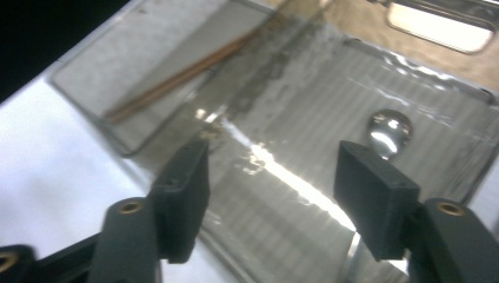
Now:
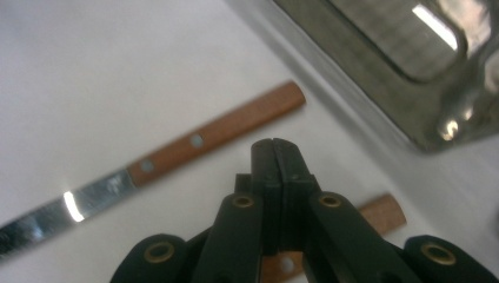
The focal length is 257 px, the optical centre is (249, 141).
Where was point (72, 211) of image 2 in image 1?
out of view
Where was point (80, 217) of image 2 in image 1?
out of view
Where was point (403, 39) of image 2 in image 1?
[300, 233]
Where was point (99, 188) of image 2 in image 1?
out of view
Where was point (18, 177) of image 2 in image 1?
out of view
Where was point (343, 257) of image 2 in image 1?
on the gripper
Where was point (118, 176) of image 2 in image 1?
out of view
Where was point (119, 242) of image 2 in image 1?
out of view
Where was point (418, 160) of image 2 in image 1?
out of view
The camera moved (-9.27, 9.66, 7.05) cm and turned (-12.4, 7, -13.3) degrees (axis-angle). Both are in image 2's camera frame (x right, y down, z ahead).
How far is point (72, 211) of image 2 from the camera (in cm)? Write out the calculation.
Match in image 1: out of view, so can't triangulate
Depth by eye ≈ 12.9 cm
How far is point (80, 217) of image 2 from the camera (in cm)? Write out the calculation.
Match in image 1: out of view, so can't triangulate
Depth by eye ≈ 12.9 cm
